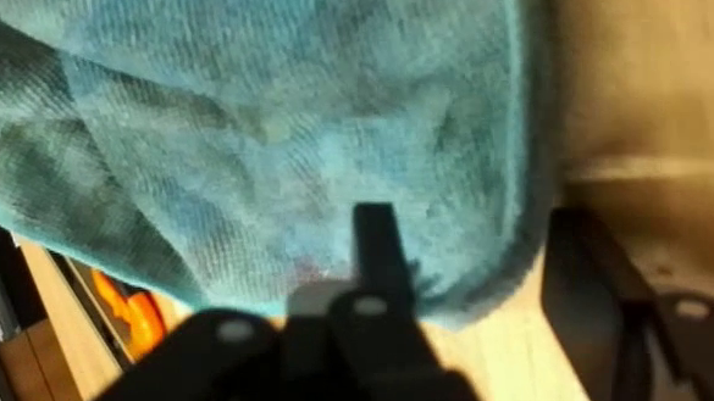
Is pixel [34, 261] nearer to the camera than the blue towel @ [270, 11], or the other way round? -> The blue towel @ [270, 11] is closest.
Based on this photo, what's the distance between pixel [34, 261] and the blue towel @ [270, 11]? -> Estimated: 50.9 centimetres.
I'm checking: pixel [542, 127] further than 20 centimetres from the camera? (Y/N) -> N.
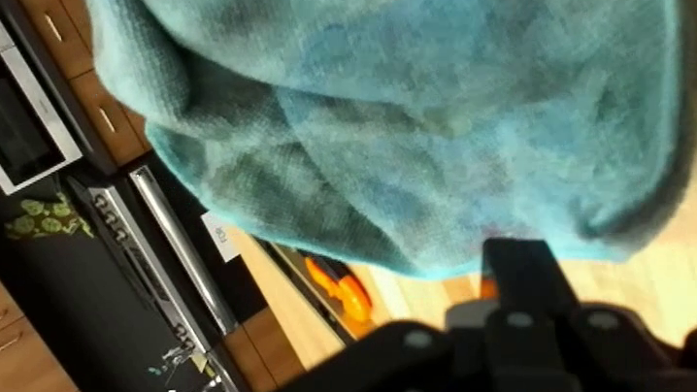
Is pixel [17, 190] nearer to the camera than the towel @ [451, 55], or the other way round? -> The towel @ [451, 55] is closest.
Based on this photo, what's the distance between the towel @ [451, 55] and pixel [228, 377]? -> Estimated: 276.5 centimetres.
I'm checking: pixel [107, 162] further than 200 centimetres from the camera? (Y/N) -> Y.
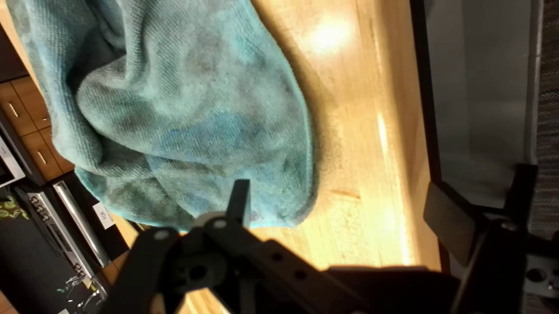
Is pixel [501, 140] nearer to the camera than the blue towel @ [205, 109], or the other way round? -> The blue towel @ [205, 109] is closest.
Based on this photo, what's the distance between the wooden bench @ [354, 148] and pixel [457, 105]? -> Estimated: 102.3 centimetres.
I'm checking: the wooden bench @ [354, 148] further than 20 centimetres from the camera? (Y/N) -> N.
